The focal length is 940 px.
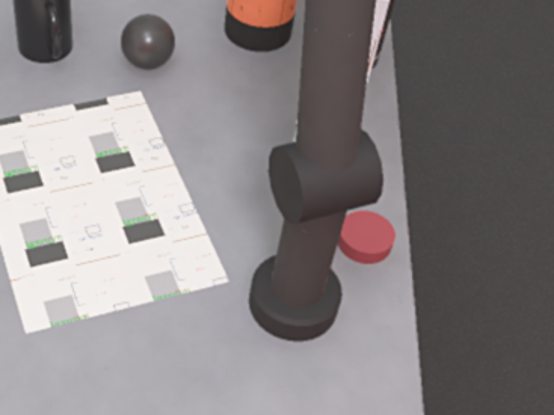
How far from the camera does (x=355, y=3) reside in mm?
678

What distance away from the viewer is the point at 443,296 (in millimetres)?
1912

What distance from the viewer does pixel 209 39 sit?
3.941ft

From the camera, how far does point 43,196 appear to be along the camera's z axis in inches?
39.17

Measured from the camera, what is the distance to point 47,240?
3.140 feet

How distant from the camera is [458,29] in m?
2.49

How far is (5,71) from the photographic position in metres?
1.12

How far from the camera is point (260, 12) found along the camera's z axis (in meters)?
1.15

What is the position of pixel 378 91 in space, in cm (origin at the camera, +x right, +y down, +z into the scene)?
(12.2, -14.2, 117.4)

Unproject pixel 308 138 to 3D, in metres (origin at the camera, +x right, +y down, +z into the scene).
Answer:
(0.024, -0.055, 0.755)

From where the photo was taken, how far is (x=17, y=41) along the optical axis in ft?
3.72
